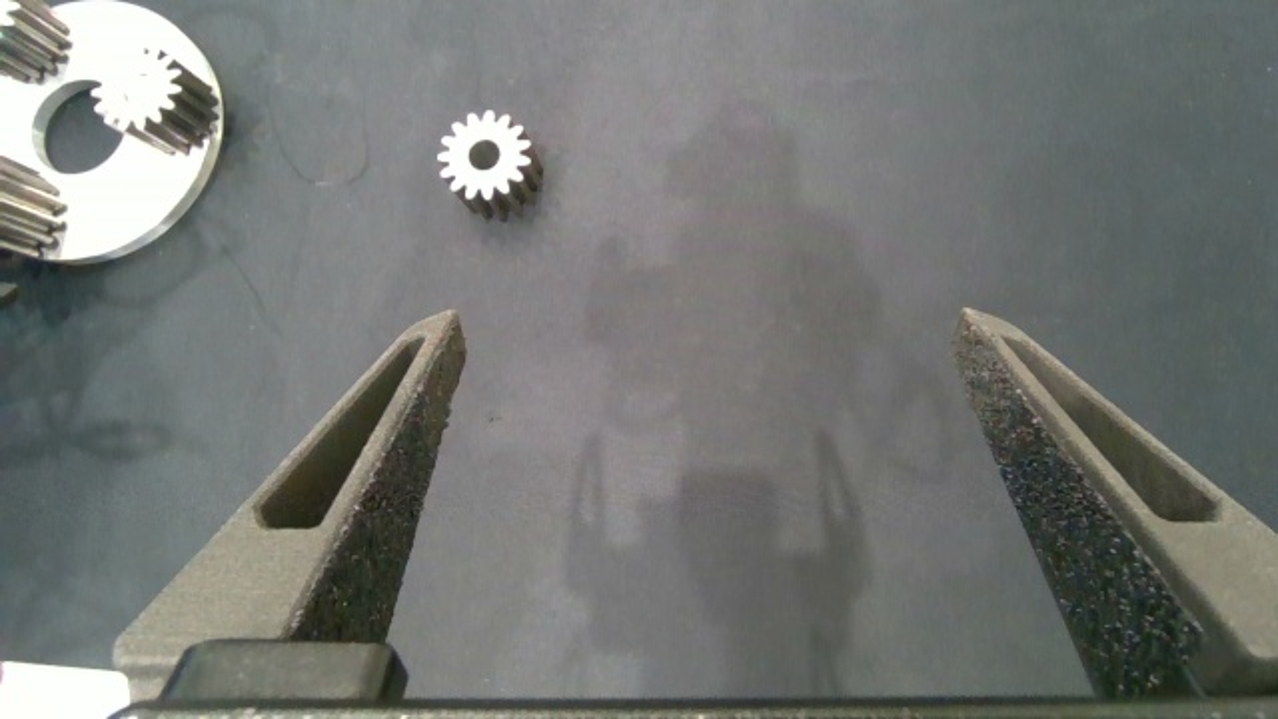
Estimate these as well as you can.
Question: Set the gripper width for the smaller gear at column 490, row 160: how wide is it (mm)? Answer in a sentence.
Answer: For the smaller gear at column 490, row 160, the width is 48 mm.

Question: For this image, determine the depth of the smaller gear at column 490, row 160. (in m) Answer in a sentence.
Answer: Looking through the camera, the smaller gear at column 490, row 160 is about 0.298 m away.

